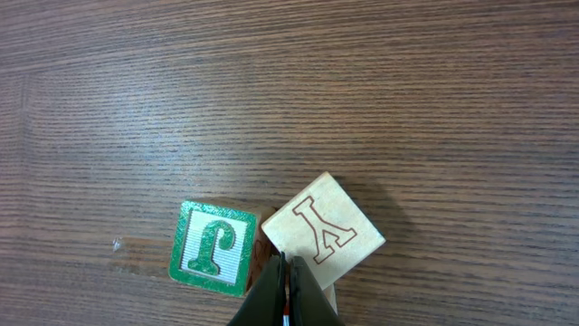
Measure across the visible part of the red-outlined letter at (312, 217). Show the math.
True size ≈ 1.7 cm
Opposite edges: (300, 202), (331, 242)
Size in pixels = √((331 - 300)² + (242 - 202)²) = 51 px
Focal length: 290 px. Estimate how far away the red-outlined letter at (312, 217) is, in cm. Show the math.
Depth = focal length × true size / size in pixels = 290 × 1.7 / 51 = 9.7 cm
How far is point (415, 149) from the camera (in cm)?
12.1
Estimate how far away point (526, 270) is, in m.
0.11
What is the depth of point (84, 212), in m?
0.15
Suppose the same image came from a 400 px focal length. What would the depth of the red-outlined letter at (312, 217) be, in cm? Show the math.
Depth = focal length × true size / size in pixels = 400 × 1.7 / 51 = 13.3 cm
